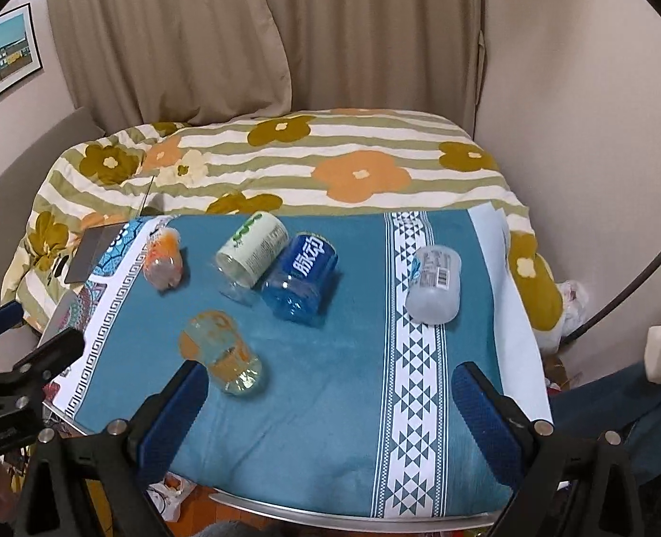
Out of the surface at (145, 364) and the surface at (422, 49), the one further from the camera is the surface at (422, 49).
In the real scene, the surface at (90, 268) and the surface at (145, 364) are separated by 629 mm, point to point.
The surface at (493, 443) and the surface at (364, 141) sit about 1044 mm from each other.
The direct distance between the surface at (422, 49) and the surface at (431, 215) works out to 1167 mm.
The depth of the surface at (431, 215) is 452 mm.
